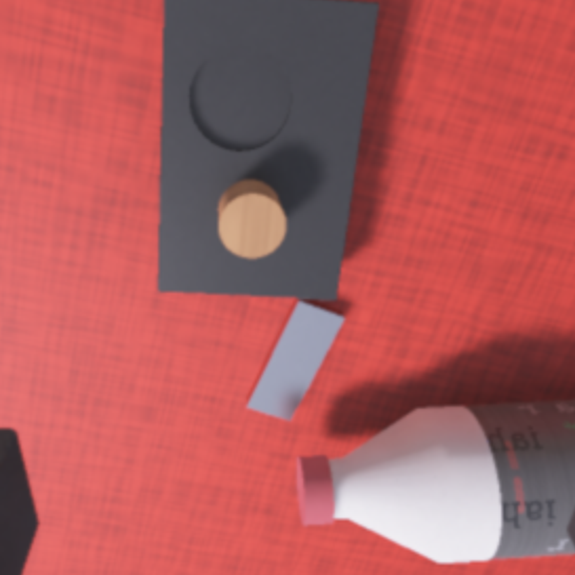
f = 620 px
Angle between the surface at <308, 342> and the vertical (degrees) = 90
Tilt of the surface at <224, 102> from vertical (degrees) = 90
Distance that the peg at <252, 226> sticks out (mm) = 20
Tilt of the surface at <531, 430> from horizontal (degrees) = 77
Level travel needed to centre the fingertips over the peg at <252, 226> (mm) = 2
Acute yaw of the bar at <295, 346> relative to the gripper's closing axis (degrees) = 68
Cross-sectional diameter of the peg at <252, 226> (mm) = 24
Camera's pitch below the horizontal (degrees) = 65
